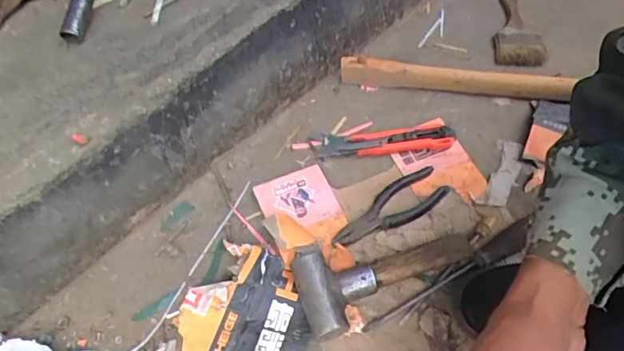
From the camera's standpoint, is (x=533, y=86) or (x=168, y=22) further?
(x=533, y=86)

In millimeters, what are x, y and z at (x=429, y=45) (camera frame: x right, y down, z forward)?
(183, -203, 765)

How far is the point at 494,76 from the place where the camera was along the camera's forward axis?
685mm

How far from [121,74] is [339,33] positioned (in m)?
0.313

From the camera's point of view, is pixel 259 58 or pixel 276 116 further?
pixel 276 116

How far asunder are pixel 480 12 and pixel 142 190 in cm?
58.3

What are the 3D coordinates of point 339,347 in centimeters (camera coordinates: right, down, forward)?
(2.9, 18.5, 52.5)

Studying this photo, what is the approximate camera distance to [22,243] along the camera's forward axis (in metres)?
0.474

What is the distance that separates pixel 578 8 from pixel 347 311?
0.618 m

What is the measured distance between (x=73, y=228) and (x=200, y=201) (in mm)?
158

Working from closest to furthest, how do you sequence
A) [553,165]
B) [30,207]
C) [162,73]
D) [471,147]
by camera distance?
[553,165]
[30,207]
[162,73]
[471,147]

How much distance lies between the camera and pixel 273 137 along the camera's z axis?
69.2 cm

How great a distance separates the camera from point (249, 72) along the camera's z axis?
0.585 metres

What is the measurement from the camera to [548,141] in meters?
0.640

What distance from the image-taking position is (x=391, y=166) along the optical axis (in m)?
0.644

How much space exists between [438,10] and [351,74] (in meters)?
0.227

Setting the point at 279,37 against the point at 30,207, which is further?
the point at 279,37

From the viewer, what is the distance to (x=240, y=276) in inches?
21.02

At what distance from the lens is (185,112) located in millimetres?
550

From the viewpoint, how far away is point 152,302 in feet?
1.853

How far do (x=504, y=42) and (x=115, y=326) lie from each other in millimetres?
656

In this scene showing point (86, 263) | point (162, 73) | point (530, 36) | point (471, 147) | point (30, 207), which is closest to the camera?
point (30, 207)

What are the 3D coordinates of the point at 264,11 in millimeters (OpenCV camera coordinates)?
(-55, -193, 572)
